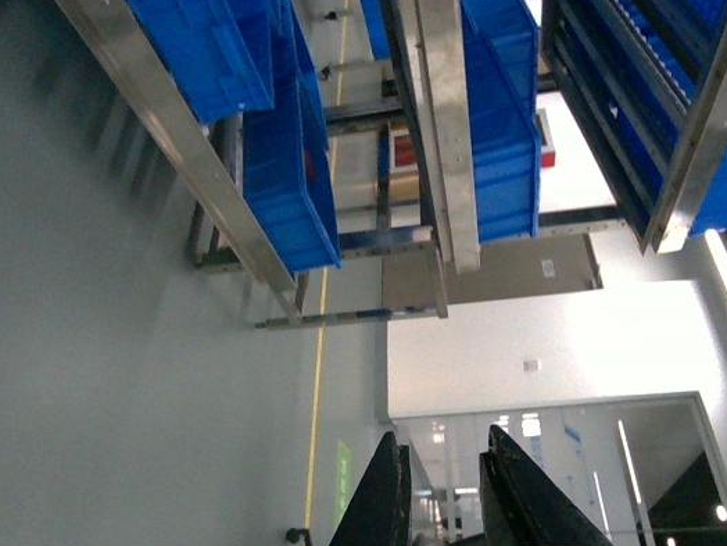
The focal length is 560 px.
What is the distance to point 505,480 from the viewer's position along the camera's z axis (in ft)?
0.253

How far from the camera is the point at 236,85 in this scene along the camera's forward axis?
1.178 meters

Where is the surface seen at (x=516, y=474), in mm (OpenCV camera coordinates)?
(22, 29, 78)

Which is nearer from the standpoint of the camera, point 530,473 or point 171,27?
point 530,473

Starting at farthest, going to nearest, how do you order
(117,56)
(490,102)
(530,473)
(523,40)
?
(523,40) > (490,102) > (117,56) > (530,473)

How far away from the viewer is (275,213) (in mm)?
1484

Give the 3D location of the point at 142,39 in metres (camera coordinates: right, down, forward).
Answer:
(-0.395, -0.417, 1.034)

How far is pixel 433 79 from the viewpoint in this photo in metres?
1.075

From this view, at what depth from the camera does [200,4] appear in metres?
1.038

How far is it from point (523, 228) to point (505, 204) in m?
0.100

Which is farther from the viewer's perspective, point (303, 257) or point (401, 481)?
point (303, 257)

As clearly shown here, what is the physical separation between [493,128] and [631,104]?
1.726 feet

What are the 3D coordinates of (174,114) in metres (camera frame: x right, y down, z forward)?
(-0.383, -0.321, 1.165)

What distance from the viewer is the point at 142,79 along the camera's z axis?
3.600ft

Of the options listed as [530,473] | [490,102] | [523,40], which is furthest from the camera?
[523,40]

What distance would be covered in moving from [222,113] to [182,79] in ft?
0.329

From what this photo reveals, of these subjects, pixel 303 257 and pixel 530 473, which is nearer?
pixel 530 473

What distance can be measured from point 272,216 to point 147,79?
1.587ft

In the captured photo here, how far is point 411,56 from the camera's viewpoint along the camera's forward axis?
0.970 m

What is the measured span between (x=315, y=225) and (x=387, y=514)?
4.870 ft

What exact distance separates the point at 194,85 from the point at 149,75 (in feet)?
0.332

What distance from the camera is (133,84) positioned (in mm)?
1105

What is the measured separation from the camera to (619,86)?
1609 millimetres
